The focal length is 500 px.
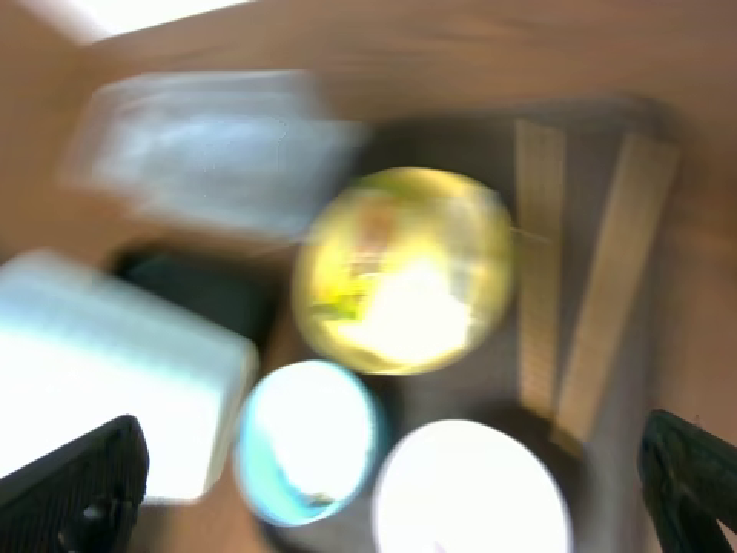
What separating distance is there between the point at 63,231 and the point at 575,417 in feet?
2.525

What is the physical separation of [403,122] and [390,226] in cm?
11.4

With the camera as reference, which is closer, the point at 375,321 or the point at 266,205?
the point at 375,321

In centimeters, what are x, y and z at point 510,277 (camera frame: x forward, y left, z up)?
(38.7, -11.1, -0.1)

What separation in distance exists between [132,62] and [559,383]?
0.846 meters

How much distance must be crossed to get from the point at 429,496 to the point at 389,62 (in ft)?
1.409

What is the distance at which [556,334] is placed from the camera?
1.170ft

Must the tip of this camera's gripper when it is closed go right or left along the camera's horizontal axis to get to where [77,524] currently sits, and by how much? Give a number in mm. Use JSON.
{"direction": "left", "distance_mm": 49}

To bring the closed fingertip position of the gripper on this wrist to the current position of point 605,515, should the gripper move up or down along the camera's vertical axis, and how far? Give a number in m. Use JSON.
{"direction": "down", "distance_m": 0.116}

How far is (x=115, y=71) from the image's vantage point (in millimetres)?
860

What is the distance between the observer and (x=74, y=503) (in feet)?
0.251

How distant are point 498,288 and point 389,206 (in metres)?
0.131

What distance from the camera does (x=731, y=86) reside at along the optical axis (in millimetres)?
351

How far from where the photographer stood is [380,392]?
0.415 metres

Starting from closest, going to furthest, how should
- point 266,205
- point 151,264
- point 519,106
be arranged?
point 519,106 < point 266,205 < point 151,264

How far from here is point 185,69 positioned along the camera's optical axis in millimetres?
747

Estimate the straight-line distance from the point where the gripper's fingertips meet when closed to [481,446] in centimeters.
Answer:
25.9

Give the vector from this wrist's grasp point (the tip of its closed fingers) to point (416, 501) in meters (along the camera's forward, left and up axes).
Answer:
(0.255, -0.032, -0.124)

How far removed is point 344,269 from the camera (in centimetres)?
46.8

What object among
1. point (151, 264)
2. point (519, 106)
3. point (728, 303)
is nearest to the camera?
point (728, 303)

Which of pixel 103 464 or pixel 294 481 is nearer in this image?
pixel 103 464

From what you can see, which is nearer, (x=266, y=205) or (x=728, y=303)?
(x=728, y=303)

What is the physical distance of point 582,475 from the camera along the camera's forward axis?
12.61 inches

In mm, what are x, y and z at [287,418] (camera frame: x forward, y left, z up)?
(435, 69, -123)

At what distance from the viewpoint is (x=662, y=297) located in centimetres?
33.0

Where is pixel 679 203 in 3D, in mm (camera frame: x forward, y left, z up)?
(344, -220, 52)

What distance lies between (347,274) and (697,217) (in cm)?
28.1
